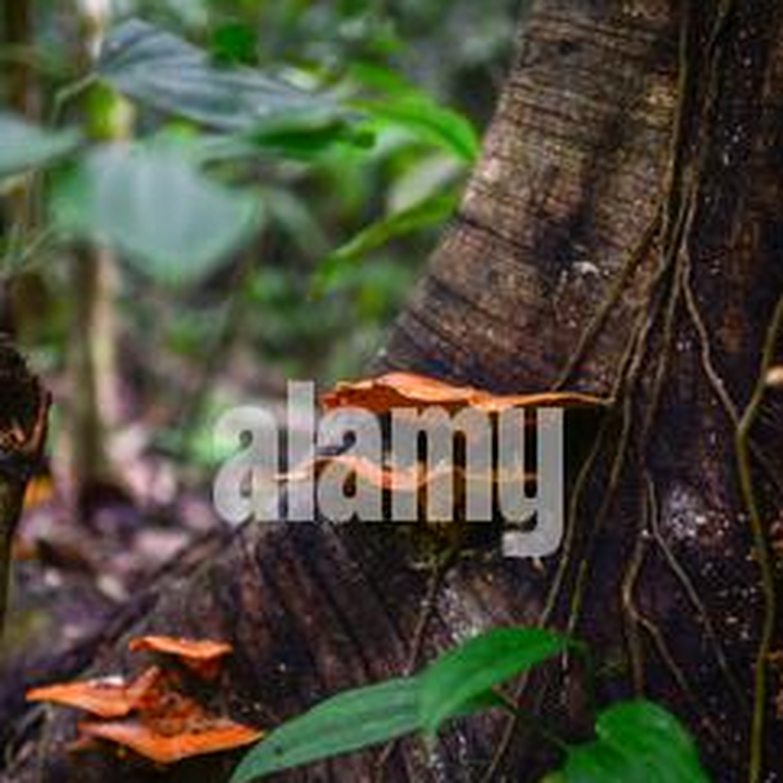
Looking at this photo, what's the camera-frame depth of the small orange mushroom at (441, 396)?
Around 52.9 centimetres.
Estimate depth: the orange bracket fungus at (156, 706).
I'd say 60.5 centimetres.
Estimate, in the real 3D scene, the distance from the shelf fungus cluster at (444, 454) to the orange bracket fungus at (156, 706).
My estimate is 12.4 centimetres.
